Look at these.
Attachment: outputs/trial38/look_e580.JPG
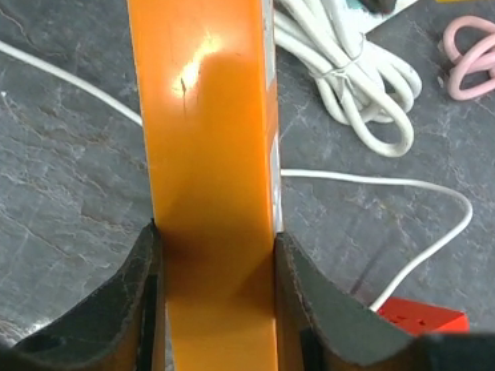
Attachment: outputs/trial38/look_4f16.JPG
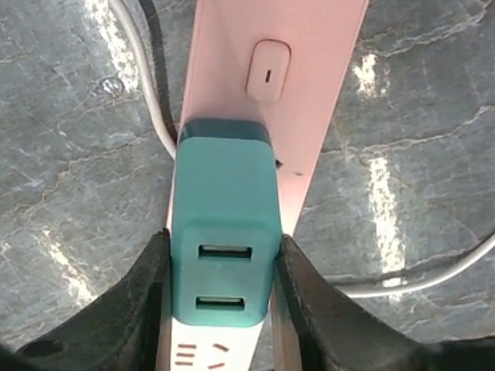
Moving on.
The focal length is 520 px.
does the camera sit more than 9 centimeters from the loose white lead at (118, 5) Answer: yes
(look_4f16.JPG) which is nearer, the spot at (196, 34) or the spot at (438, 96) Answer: spot at (196, 34)
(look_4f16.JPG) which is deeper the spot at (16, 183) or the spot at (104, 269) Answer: spot at (104, 269)
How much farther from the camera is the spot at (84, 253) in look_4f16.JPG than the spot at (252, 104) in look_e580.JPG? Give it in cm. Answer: 10.2
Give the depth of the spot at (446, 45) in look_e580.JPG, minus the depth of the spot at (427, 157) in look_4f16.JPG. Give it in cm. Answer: 14.1
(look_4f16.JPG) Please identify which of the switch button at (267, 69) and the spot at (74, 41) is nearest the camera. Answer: switch button at (267, 69)
